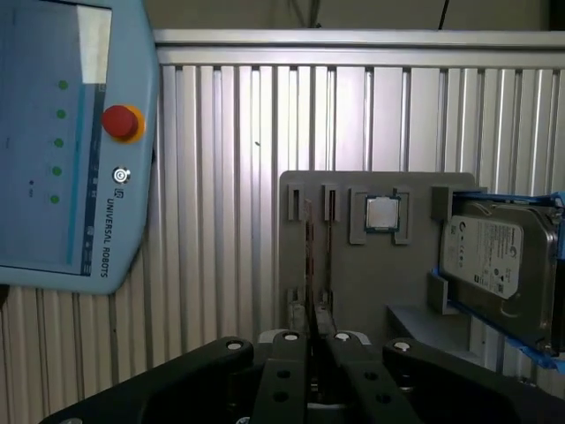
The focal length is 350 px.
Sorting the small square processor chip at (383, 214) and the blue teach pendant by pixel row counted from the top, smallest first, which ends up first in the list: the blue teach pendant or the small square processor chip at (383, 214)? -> the blue teach pendant
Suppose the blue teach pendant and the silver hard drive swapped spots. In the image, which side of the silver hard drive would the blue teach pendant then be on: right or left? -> right
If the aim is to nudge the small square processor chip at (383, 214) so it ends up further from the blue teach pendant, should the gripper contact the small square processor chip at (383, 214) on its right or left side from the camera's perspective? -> left
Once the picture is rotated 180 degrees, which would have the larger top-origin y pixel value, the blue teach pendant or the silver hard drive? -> the blue teach pendant
